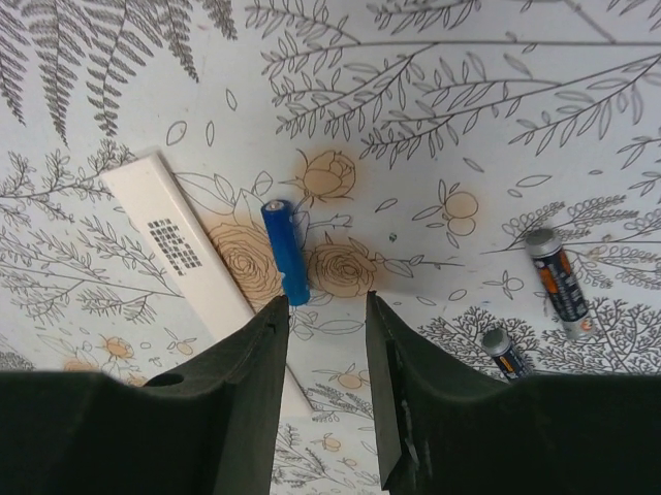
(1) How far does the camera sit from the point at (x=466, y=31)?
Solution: 103mm
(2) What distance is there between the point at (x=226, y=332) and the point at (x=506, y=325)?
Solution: 122mm
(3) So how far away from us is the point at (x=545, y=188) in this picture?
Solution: 120mm
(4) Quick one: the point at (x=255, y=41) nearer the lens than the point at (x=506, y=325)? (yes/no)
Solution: Yes
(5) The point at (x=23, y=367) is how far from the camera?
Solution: 275mm
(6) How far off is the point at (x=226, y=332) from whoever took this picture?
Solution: 190mm
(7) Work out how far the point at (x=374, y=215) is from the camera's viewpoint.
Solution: 140mm
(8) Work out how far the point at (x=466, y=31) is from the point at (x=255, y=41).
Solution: 58mm
